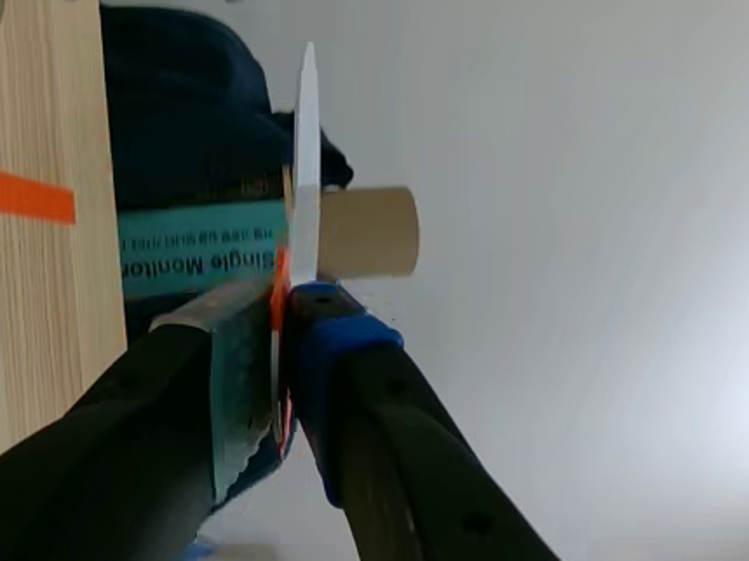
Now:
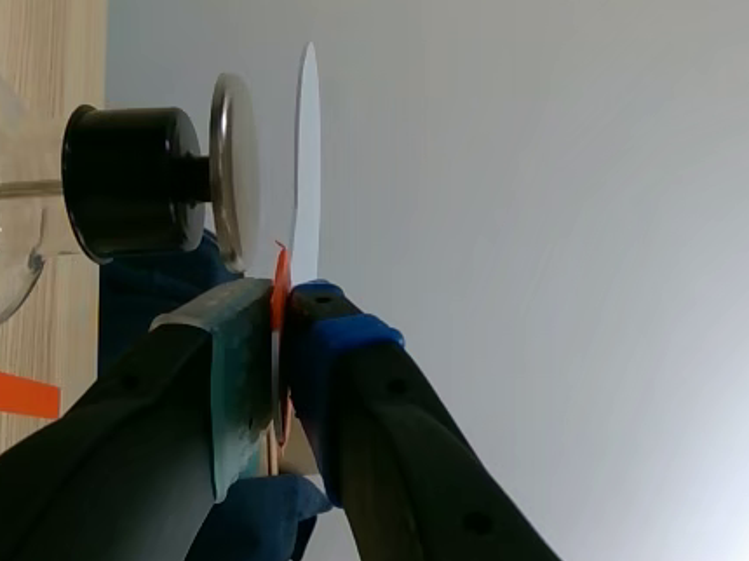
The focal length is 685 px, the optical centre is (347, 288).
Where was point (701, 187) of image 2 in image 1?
out of view
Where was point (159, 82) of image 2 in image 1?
out of view
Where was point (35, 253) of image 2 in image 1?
out of view
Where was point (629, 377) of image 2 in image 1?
[673, 183]
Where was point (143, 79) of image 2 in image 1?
out of view
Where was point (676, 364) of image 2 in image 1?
[725, 169]
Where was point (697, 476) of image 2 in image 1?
[733, 284]
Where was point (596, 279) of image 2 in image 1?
[648, 75]
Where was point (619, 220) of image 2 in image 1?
[680, 5]
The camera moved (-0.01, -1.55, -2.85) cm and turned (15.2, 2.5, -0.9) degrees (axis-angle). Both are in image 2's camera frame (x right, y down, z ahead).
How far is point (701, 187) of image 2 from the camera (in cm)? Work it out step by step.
In image 1: out of view, so can't triangulate
Depth: about 88.3 cm
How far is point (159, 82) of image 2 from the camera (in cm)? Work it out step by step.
In image 1: out of view, so can't triangulate
Depth: about 78.0 cm
